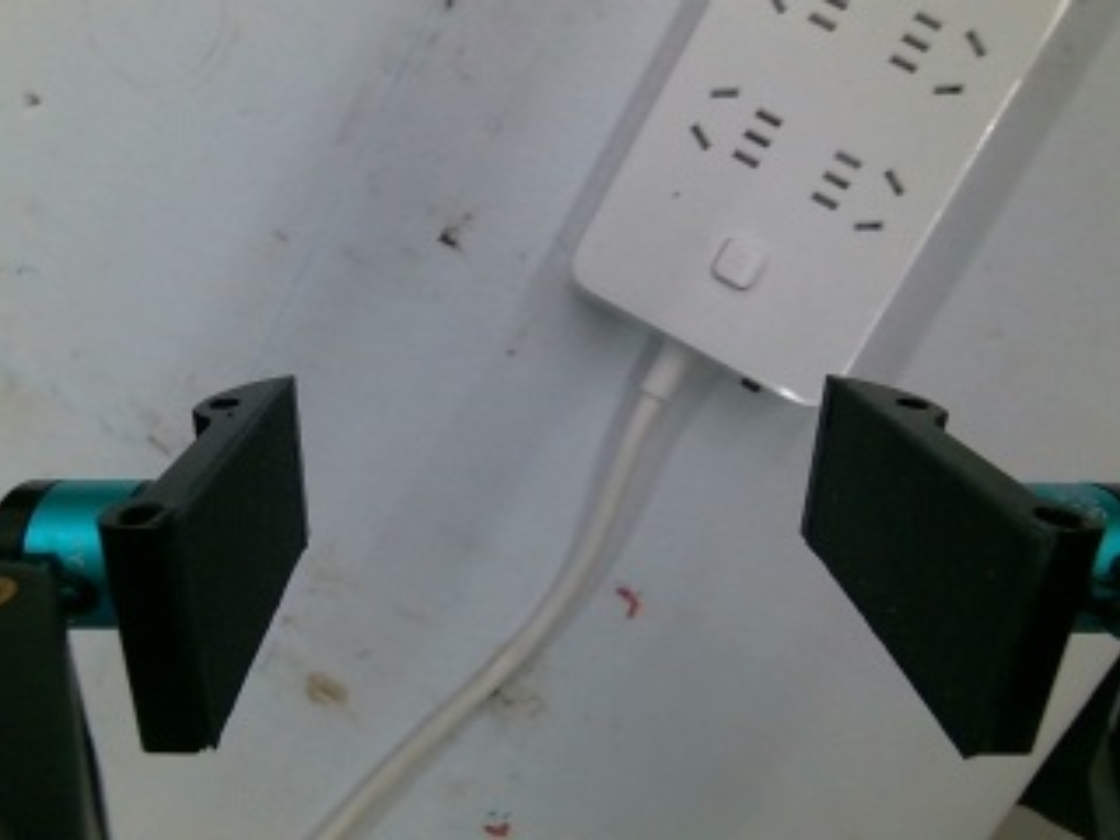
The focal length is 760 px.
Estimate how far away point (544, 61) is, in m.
0.244
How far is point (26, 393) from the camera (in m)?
0.269
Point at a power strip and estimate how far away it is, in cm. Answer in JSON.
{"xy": [831, 103], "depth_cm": 21.1}
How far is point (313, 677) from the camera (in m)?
0.267
